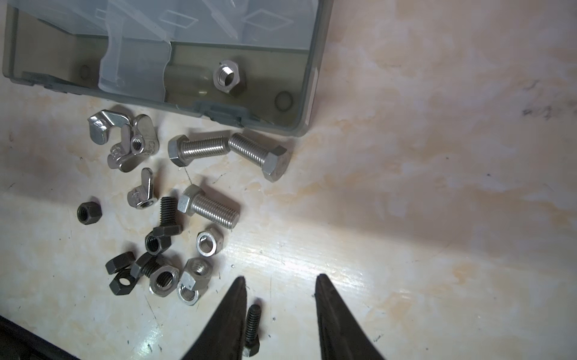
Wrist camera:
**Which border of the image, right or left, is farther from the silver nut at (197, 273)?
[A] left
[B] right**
B

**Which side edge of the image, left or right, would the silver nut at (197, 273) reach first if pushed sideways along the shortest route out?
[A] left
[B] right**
A

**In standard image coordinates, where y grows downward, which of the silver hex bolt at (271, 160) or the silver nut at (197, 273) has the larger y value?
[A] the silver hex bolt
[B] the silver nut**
B

